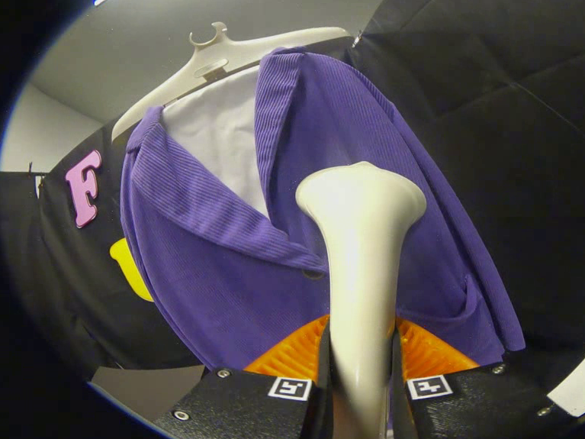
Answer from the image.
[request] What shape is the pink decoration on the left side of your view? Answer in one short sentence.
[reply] It is shaped like the letter F.
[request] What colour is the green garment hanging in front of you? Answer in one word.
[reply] Purple
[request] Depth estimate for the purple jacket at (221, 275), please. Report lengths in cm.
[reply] roughly 22.9 cm
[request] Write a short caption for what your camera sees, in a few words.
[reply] Gripper holding cream tool near hanging garment
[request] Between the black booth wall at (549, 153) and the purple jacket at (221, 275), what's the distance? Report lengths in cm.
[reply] roughly 67.6 cm
